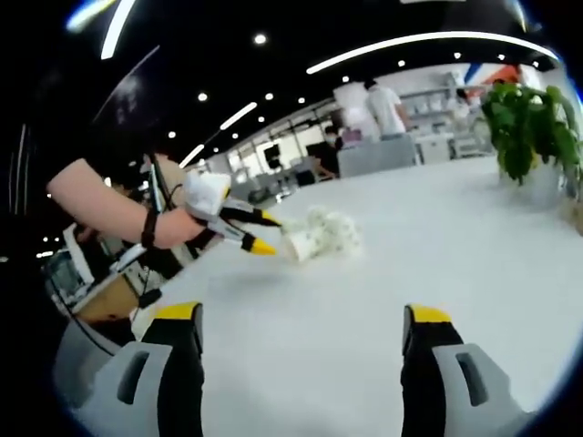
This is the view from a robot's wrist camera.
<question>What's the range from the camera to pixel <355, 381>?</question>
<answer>139 millimeters</answer>
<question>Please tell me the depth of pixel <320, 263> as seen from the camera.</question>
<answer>377 millimeters</answer>
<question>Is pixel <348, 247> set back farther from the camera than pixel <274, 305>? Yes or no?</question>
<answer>yes</answer>
